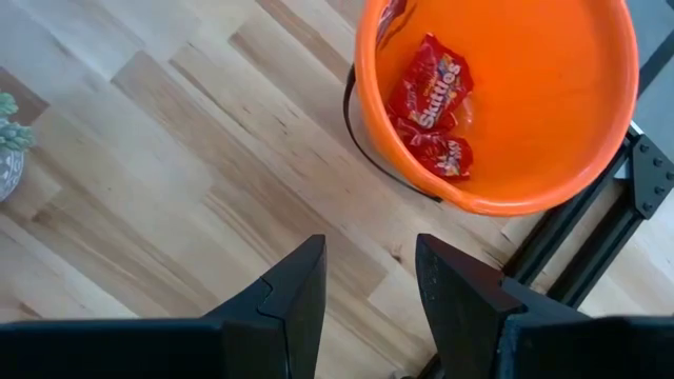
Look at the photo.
For the TCP to aim directly at the orange plastic bucket near x=549, y=51, the required in-plane correction is 133 mm right and 63 mm up.
In the photo, the potted green spiky plant near x=17, y=140 is found to the left of the gripper.
